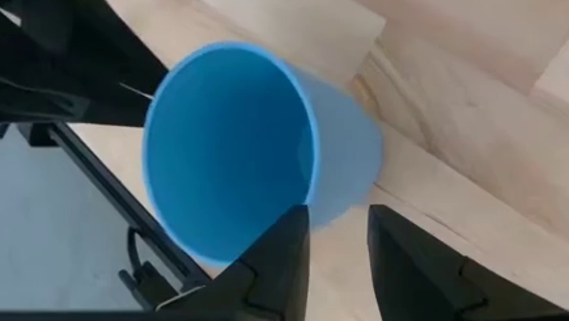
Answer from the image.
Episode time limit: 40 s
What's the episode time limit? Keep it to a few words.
40 seconds
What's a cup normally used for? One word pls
Drinking
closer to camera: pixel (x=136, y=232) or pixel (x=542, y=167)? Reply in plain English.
Going with pixel (x=542, y=167).
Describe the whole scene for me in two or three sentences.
A blue cup lies on its side on a light wooden surface, with its open end facing the lower left. Two dark gripper fingers come in from the bottom edge, close to the cup. Other black equipment and a grey area are visible on the left.
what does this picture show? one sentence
A wrist-camera view of a blue cup tipped over on a pale wood surface, with black gripper fingers next to it.
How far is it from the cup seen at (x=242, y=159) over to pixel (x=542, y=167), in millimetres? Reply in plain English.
~133 mm
